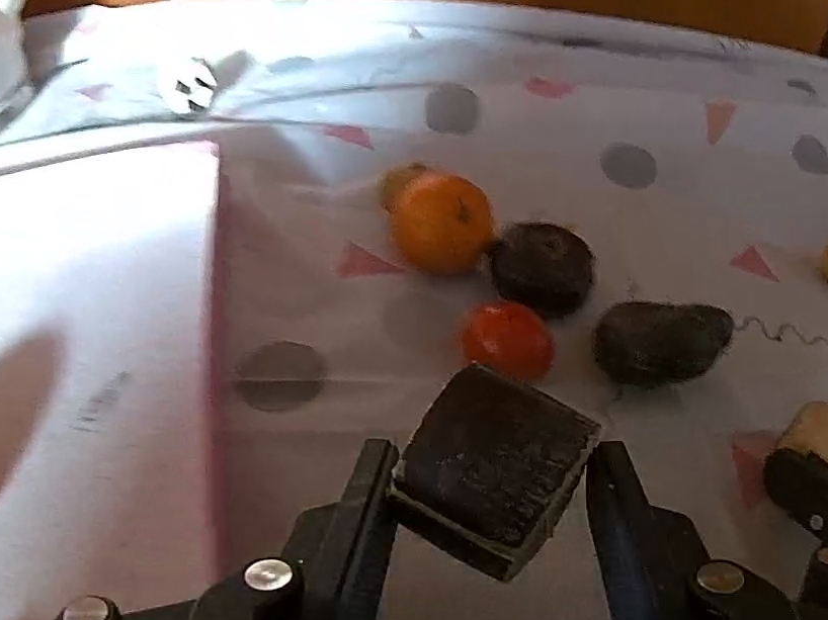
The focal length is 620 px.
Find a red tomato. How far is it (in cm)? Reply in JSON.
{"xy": [504, 338], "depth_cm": 20.4}
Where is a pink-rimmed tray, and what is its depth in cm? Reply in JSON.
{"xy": [26, 324], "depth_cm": 19.6}
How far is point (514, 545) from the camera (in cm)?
9.5
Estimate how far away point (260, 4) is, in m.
0.39
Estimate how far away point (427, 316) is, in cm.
23.1
